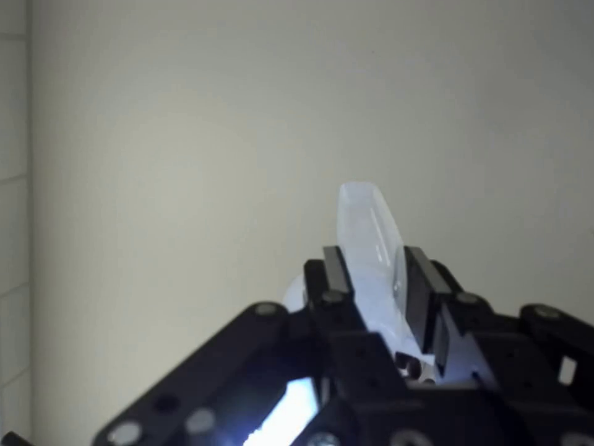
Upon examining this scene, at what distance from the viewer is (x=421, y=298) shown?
0.454 feet

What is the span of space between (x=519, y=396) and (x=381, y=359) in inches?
1.02

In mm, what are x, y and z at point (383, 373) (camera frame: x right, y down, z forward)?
(17, 30, 91)

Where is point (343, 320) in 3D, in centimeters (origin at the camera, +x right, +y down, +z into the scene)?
(1.2, 2.5, 11.6)

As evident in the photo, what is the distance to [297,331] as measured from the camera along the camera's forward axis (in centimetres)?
12.0

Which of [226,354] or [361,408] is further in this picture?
[226,354]

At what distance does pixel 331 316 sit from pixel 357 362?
25mm

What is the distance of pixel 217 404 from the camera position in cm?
9.1

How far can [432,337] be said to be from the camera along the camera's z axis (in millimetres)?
131

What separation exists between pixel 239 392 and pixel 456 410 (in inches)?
1.77

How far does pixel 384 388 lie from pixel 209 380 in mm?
36

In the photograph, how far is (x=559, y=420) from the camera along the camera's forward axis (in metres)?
0.077

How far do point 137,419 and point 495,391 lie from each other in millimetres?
68

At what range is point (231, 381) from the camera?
95mm

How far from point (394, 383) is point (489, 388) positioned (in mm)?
19

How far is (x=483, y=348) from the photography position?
0.322 ft

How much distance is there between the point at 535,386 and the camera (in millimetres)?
88

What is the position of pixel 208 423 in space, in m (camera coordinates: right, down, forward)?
(-0.017, 0.038, 0.087)

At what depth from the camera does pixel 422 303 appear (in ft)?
0.448
